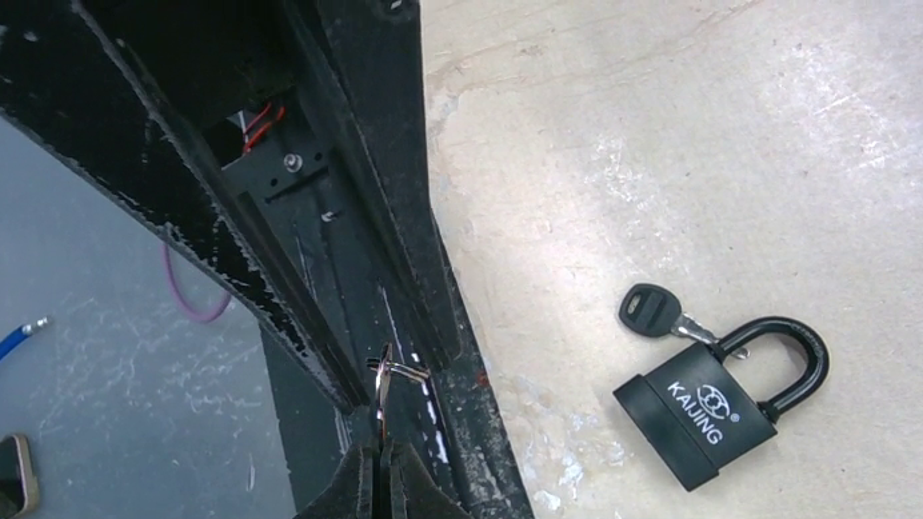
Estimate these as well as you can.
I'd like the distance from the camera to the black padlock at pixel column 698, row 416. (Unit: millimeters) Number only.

263

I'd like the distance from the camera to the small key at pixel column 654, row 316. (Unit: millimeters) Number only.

297

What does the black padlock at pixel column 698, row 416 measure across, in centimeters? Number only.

4.9

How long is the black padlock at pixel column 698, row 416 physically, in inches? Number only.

3.5

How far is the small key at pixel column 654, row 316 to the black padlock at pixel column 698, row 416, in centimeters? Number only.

5.8

